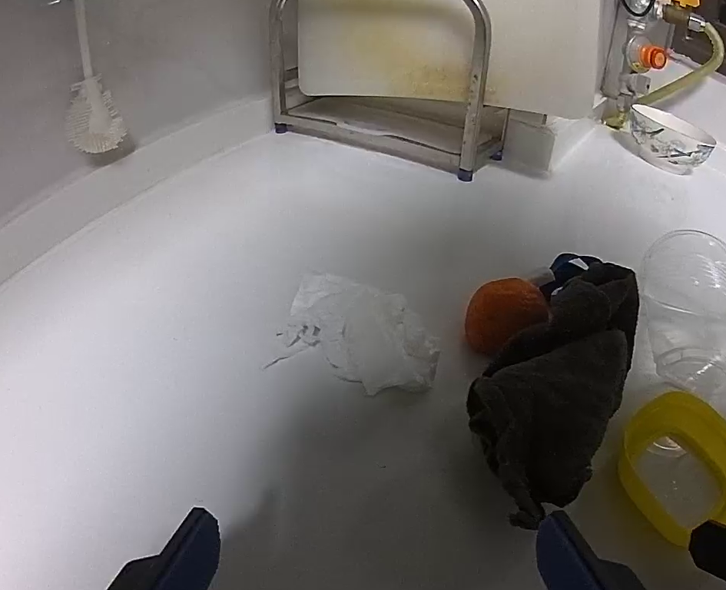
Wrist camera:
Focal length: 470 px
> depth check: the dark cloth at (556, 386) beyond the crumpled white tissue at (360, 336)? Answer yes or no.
No.
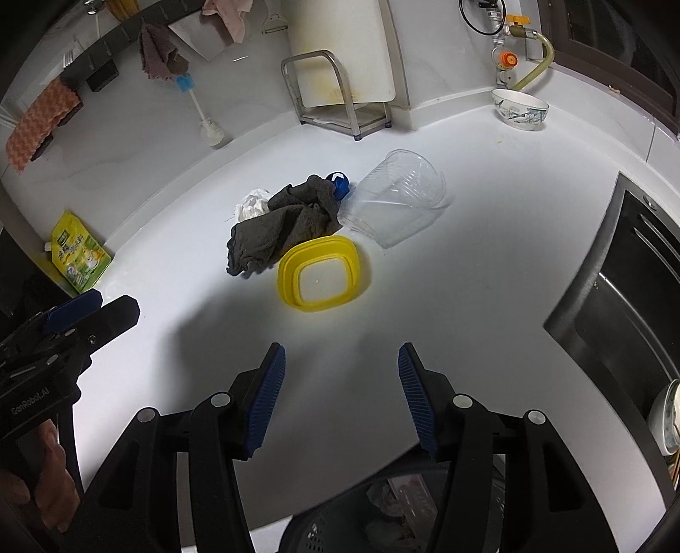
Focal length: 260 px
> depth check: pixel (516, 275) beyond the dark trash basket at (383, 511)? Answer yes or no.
Yes.
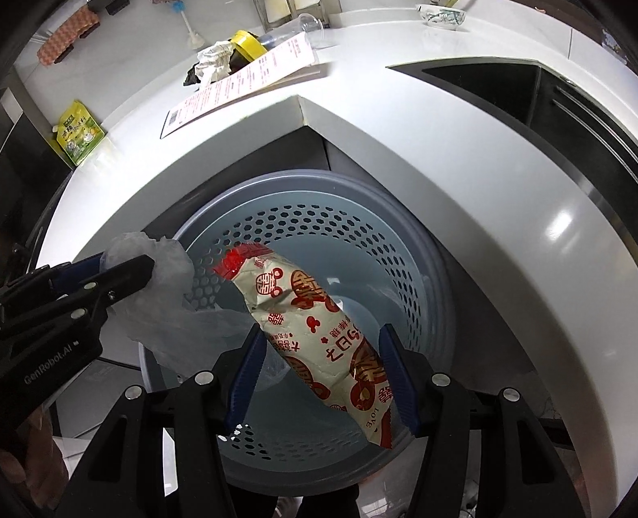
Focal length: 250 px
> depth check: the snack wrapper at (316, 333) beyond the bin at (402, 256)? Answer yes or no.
No.
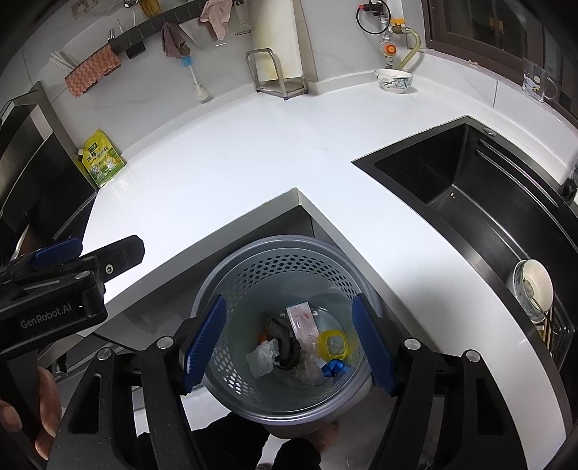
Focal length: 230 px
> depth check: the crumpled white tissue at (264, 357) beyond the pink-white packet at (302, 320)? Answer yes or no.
No.
